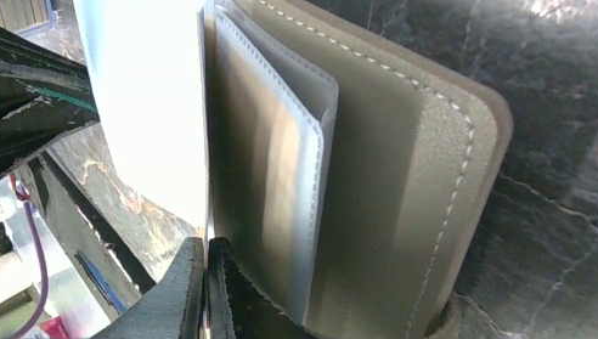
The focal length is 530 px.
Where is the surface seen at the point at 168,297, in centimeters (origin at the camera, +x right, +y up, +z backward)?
(-2.4, -2.4, -9.5)

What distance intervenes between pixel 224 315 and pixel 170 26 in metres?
0.084

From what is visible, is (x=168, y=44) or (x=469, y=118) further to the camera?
(x=168, y=44)

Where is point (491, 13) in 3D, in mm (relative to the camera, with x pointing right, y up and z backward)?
(29, 24, -86)

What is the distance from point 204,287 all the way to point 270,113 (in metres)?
0.041

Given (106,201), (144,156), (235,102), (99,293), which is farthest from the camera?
(99,293)

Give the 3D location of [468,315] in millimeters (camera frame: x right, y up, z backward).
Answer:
(35, -31, -115)

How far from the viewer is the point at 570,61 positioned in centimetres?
8.1

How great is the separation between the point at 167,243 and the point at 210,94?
0.402ft

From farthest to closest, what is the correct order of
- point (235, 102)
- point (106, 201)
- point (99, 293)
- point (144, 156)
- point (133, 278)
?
point (99, 293) → point (133, 278) → point (106, 201) → point (144, 156) → point (235, 102)

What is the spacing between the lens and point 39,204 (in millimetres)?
462

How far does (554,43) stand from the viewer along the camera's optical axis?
81mm

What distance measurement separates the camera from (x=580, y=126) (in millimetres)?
83

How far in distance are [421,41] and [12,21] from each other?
19.7cm

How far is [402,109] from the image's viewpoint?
9.9cm

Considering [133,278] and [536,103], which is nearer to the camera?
[536,103]

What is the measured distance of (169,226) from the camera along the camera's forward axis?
0.234 metres

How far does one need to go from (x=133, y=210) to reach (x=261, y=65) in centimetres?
17.5

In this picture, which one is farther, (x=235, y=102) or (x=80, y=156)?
(x=80, y=156)

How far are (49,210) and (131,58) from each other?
1.071 feet

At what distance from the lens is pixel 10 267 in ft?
3.017

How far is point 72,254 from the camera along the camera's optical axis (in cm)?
42.8

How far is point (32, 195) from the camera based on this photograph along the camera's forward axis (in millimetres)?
466
